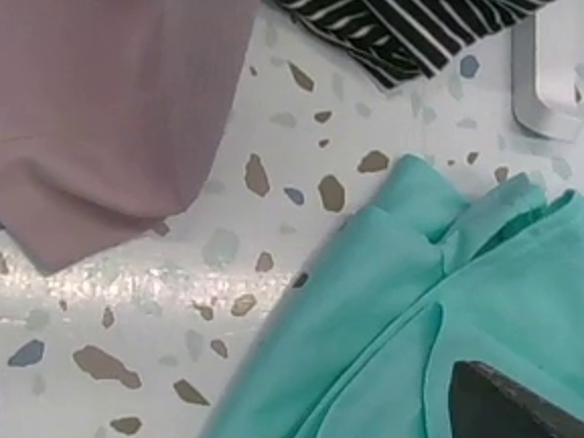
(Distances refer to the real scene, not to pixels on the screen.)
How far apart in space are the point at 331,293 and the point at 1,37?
7.23 inches

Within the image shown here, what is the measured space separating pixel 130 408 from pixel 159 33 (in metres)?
0.167

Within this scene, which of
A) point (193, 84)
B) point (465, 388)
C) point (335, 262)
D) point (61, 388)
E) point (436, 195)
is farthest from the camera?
point (436, 195)

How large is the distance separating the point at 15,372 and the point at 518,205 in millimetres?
240

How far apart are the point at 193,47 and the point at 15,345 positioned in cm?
14.6

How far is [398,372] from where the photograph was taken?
37.1 centimetres

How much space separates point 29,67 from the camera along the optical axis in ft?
1.109

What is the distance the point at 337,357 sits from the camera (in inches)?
14.33

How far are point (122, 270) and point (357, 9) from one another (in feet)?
0.565

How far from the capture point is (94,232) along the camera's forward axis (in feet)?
1.097

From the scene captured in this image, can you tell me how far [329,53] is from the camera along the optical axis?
413 millimetres

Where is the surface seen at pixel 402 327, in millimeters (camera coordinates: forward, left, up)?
(378, -52, -52)

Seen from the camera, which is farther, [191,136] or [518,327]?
[518,327]

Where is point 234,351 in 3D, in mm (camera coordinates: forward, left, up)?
(359, 27, -61)

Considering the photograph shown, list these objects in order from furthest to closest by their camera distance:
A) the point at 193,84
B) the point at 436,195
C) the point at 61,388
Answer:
the point at 436,195 > the point at 61,388 > the point at 193,84

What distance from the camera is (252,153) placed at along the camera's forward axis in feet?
1.256

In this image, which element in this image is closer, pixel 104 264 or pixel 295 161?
pixel 104 264

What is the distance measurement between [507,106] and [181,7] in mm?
247

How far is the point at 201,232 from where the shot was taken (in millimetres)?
364

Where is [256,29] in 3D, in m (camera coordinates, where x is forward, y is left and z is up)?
(0.397, 0.018, 0.094)

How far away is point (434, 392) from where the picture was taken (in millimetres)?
374

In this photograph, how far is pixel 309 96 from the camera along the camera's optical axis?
1.320 ft
